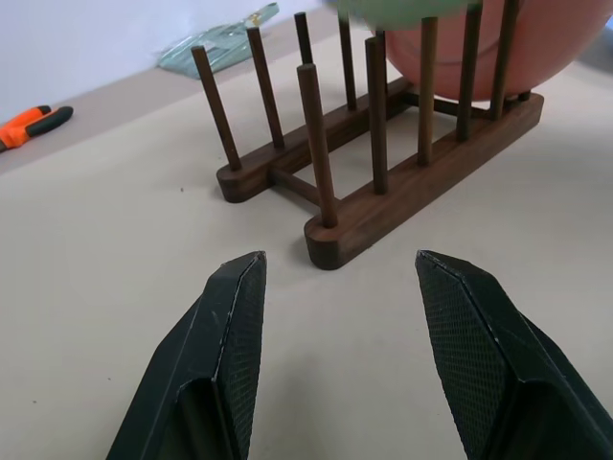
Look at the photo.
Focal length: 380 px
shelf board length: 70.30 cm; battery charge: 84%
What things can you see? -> I see a dark wooden rack with upright pegs, a pink round dish, a green object at the top edge, an orange and black handled tool, a clear plastic packet and my two black gripper fingers on a pale surface.
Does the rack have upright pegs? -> Yes, it does.
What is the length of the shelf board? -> 70.30 cm
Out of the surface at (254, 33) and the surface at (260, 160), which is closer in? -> the surface at (254, 33)
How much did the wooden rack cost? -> I can't tell its price from a photo.
